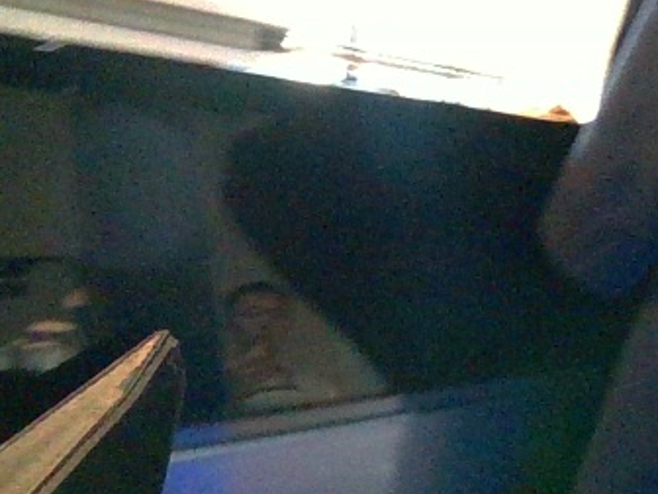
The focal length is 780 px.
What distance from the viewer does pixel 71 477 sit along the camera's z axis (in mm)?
77

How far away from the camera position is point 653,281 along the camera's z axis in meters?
0.221

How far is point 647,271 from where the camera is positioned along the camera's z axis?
21.6 centimetres

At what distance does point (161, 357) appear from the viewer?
9.4cm

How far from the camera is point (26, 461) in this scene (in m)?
0.077
